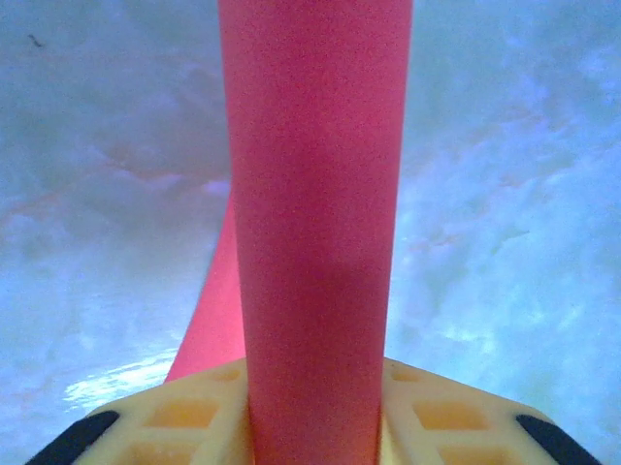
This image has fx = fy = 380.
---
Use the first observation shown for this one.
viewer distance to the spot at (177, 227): 14 centimeters.
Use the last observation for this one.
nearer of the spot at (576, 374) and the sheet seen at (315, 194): The sheet seen at (315, 194).
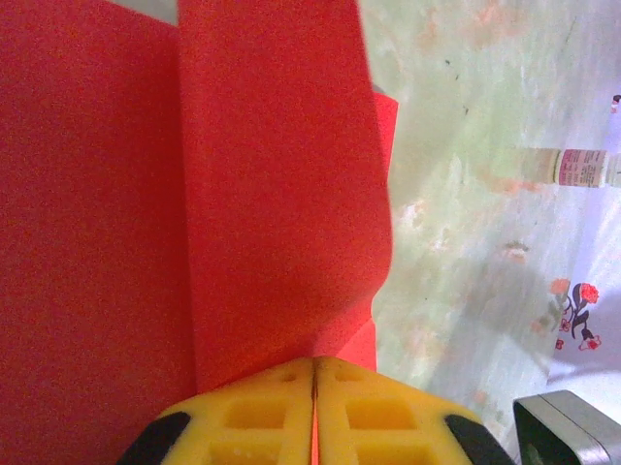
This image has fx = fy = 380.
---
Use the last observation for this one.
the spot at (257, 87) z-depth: 7 centimeters.
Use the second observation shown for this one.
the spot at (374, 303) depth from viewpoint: 12 centimeters.
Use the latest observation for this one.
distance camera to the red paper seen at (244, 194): 7 centimeters.
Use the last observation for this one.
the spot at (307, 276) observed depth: 8 centimeters.
